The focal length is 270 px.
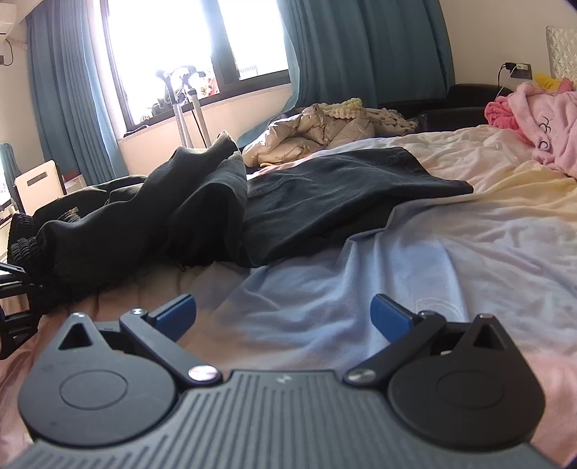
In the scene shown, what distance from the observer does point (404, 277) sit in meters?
0.20

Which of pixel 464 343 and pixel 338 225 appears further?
pixel 338 225

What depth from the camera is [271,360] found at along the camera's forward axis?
16.5 cm

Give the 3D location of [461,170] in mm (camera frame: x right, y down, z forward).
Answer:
(307, -106, 381)

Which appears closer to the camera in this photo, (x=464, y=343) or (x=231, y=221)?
(x=464, y=343)

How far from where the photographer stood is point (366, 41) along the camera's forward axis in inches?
49.36

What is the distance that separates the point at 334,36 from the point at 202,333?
5.404ft

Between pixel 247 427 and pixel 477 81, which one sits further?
pixel 477 81

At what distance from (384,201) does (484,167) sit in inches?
10.72

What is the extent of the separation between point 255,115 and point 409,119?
93.6 centimetres

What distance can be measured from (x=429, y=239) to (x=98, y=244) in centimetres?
34.0

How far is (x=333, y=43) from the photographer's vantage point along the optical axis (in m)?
1.27

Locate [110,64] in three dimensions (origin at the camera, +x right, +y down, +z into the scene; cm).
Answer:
(-123.4, -120.7, 135.2)

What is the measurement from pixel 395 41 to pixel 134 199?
5.809 feet

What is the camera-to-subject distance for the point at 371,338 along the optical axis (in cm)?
15.9

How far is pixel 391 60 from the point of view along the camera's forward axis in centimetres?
133.2

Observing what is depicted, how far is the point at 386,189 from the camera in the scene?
0.923ft

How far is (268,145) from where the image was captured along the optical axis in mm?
1099

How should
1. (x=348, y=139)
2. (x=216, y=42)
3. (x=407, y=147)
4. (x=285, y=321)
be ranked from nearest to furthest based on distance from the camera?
(x=285, y=321), (x=407, y=147), (x=348, y=139), (x=216, y=42)

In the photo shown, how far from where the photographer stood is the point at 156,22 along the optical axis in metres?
1.30

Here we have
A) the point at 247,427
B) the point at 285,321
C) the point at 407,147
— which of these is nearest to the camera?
the point at 247,427

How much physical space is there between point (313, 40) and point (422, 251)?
151.3 cm

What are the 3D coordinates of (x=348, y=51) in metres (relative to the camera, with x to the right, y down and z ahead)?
(0.388, -1.066, 1.292)
